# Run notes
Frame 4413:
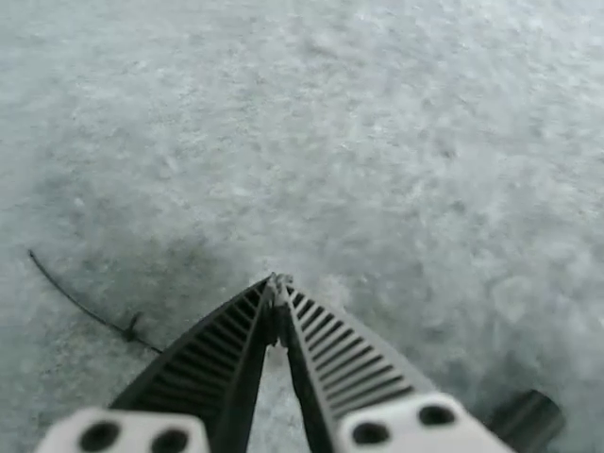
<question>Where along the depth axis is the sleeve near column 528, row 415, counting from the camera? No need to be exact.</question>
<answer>about 17 centimetres</answer>
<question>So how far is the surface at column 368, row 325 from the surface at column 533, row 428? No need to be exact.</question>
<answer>about 8 centimetres</answer>
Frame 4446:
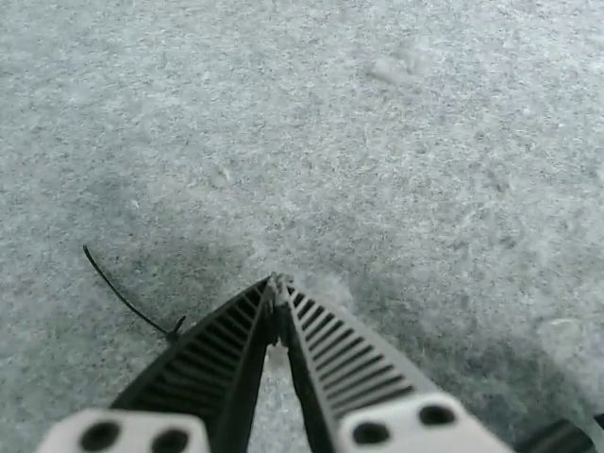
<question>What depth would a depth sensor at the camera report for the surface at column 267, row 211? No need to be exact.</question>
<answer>about 24 centimetres</answer>
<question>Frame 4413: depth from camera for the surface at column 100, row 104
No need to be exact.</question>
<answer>about 27 centimetres</answer>
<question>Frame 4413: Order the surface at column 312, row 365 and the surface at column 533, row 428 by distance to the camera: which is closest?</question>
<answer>the surface at column 312, row 365</answer>
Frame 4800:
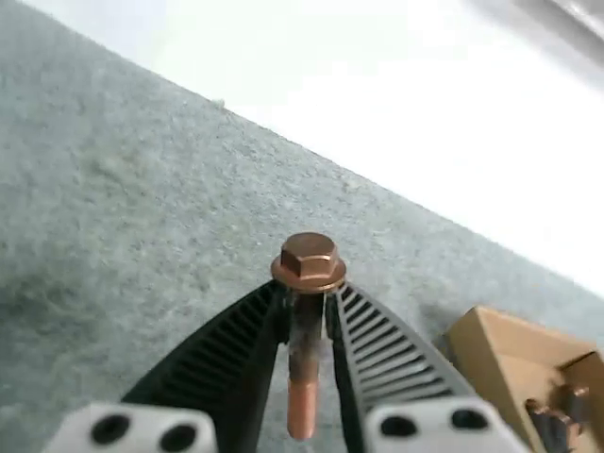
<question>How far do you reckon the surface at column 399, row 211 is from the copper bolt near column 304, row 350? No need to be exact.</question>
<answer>about 38 centimetres</answer>
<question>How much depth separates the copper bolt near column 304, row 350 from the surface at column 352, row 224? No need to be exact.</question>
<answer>about 29 centimetres</answer>
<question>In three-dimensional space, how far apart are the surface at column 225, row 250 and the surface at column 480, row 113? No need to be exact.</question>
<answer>about 32 centimetres</answer>
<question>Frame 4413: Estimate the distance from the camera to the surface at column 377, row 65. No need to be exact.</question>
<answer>about 28 centimetres</answer>
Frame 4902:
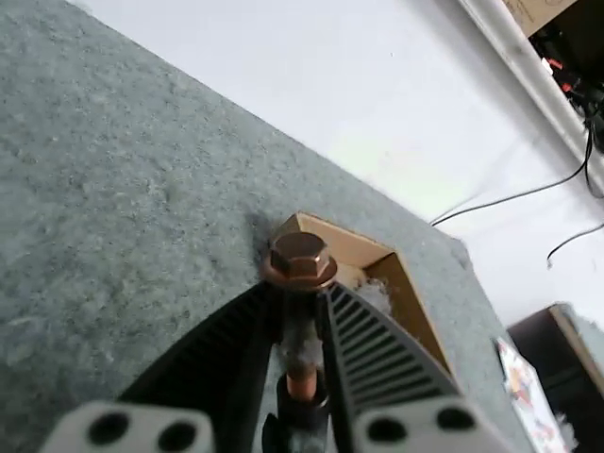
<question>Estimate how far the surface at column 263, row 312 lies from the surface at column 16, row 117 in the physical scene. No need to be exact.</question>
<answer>about 25 centimetres</answer>
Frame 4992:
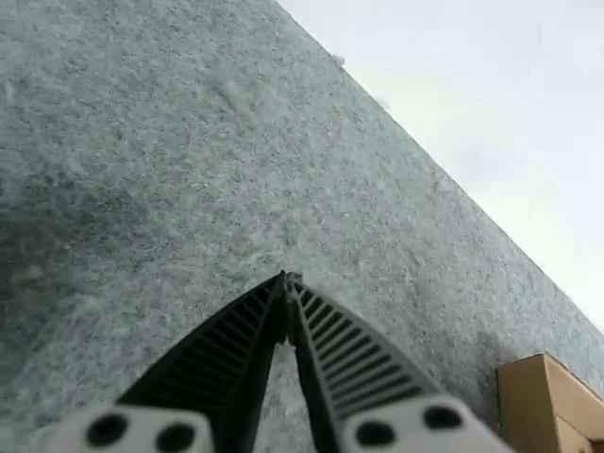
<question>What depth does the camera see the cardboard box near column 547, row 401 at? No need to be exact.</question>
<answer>about 29 centimetres</answer>
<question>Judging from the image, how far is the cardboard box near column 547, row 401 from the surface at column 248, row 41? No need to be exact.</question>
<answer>about 34 centimetres</answer>
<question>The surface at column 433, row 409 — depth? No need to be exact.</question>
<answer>about 7 centimetres</answer>
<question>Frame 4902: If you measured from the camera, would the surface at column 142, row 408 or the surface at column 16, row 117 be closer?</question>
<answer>the surface at column 142, row 408</answer>
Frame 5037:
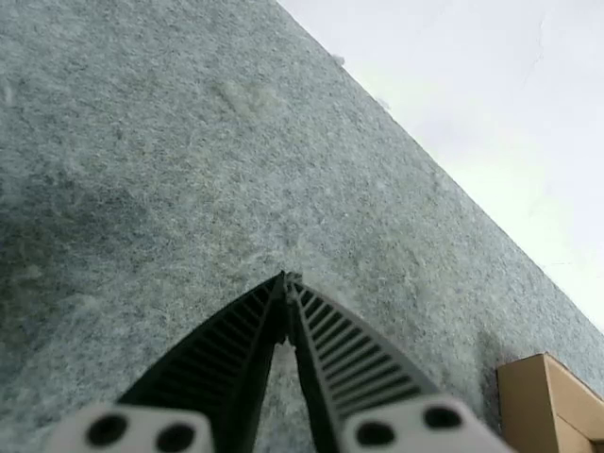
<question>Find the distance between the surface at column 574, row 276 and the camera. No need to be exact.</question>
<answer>about 51 centimetres</answer>
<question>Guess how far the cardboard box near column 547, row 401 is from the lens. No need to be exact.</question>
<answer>about 29 centimetres</answer>
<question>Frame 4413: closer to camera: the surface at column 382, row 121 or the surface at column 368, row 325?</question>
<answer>the surface at column 368, row 325</answer>
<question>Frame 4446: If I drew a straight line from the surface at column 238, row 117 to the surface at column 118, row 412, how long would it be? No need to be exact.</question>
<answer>about 23 centimetres</answer>
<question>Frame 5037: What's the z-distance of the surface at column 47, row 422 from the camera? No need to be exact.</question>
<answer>about 15 centimetres</answer>
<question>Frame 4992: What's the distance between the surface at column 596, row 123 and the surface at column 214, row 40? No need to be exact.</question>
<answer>about 35 centimetres</answer>
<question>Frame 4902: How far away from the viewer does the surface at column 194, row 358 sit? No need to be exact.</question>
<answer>about 9 centimetres</answer>
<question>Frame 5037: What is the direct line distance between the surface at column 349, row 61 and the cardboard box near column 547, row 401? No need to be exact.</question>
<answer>about 34 centimetres</answer>
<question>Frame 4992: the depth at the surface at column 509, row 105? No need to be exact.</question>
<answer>about 41 centimetres</answer>
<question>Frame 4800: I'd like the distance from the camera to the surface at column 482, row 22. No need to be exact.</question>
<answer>about 40 centimetres</answer>
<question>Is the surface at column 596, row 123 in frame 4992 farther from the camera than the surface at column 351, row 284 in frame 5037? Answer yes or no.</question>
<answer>yes</answer>
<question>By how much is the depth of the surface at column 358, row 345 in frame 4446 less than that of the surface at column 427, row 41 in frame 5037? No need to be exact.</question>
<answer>30 centimetres</answer>
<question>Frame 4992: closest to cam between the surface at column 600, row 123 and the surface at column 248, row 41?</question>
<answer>the surface at column 248, row 41</answer>
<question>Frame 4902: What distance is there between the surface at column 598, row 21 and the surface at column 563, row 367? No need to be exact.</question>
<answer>about 93 centimetres</answer>
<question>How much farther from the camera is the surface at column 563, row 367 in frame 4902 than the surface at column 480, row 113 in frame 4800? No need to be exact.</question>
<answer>71 centimetres</answer>
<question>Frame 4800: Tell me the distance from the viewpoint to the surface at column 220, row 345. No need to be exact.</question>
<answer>about 10 centimetres</answer>
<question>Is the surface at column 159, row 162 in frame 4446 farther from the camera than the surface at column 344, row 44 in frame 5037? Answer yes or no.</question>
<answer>no</answer>
